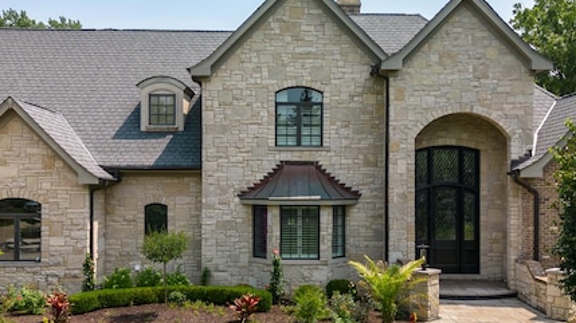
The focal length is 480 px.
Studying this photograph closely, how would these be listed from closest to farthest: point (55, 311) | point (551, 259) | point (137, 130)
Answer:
point (55, 311)
point (551, 259)
point (137, 130)

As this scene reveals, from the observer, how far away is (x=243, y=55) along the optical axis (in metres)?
16.0

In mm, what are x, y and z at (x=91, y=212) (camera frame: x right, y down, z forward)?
(-6101, 1597, 15093)

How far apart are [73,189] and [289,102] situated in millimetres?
7253

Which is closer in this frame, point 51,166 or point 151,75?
point 51,166

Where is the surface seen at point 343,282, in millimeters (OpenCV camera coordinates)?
(1646, 3616, 14305)

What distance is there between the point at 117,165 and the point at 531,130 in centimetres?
1348

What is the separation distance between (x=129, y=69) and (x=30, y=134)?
593 centimetres

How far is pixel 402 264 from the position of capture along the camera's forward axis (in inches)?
572

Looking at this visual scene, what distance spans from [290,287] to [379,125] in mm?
6001

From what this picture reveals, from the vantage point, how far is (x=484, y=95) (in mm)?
15317

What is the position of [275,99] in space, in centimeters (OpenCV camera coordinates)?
(-40, -202, 1605)

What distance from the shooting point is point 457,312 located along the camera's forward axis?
13262 millimetres

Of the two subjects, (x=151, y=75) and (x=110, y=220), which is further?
(x=151, y=75)

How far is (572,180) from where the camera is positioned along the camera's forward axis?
794 centimetres

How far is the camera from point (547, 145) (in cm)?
1526

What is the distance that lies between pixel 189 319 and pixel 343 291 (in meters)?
4.55

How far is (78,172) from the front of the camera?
14438 millimetres

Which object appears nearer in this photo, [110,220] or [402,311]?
[402,311]

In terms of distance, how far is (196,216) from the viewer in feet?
53.4

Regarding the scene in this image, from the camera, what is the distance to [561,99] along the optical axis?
60.1 feet

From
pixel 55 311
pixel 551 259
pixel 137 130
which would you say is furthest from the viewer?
pixel 137 130

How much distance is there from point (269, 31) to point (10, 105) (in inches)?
319
